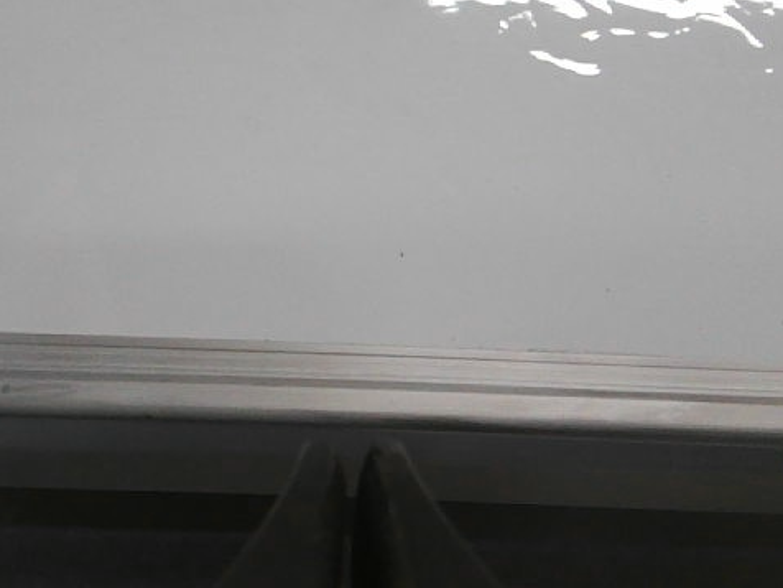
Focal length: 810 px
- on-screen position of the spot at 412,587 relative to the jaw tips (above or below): below
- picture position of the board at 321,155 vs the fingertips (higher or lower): higher
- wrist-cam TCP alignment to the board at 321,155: left 0.7 centimeters, up 2.6 centimeters
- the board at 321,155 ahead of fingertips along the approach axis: 10.7 centimeters
